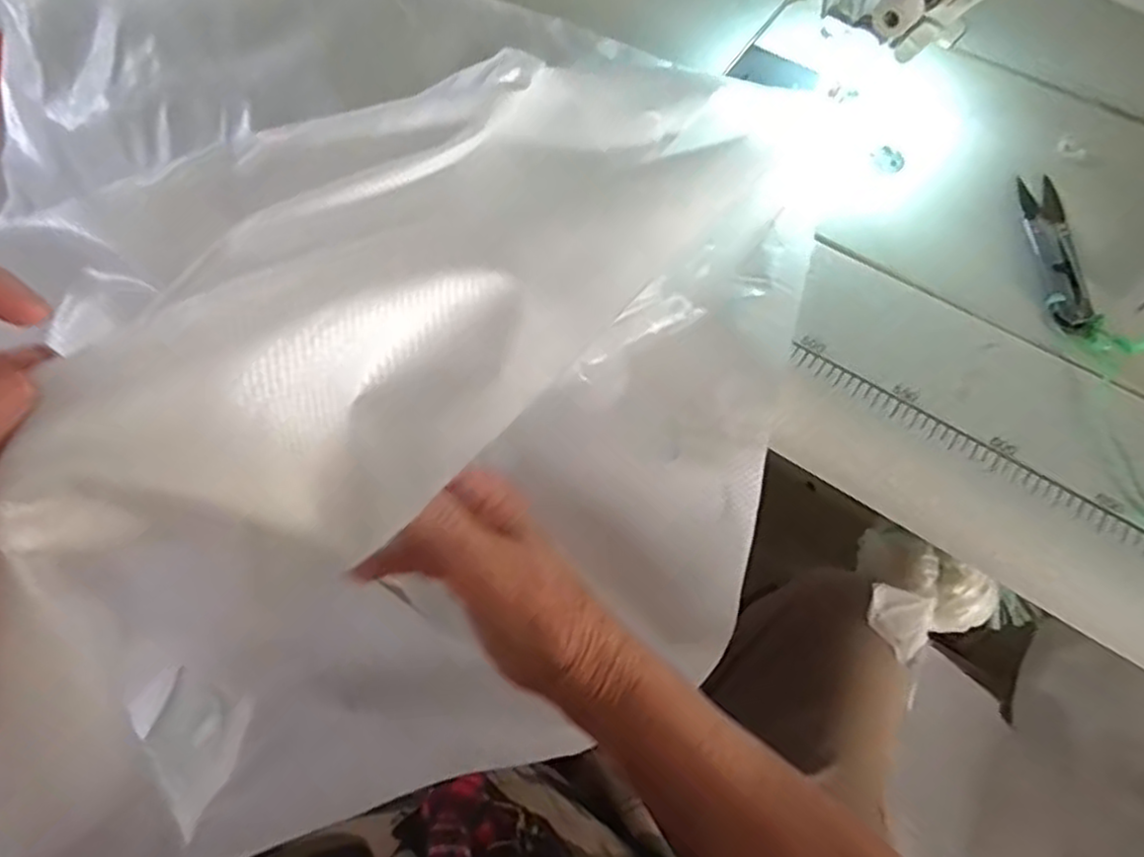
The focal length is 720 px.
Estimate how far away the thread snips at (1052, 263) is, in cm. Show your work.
Edge pixels: (1020, 177), (1067, 333)
Physical size ≈ 8.6 cm
Size in pixels = √((1067 − 1020)² + (333 − 177)²) = 163 px
Depth = focal length × physical size / size in pixels = 720 × 8.6 / 163 = 38.0 cm
